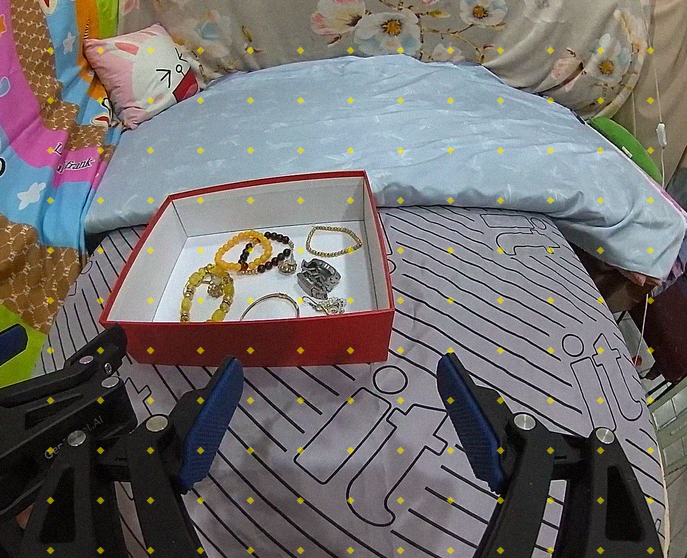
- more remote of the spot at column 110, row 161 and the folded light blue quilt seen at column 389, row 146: The spot at column 110, row 161.
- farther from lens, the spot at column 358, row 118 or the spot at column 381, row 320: The spot at column 358, row 118.
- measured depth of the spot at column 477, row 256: 307 millimeters.
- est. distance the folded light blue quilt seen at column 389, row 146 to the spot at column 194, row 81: 856 millimeters.
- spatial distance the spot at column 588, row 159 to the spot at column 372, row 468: 687 millimeters.
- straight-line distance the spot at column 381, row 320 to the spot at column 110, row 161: 673 millimeters.
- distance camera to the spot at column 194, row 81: 812 millimeters.
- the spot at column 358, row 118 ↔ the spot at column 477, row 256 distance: 354 millimeters.
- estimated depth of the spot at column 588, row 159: 462 millimeters.
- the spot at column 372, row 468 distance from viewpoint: 180 millimeters.
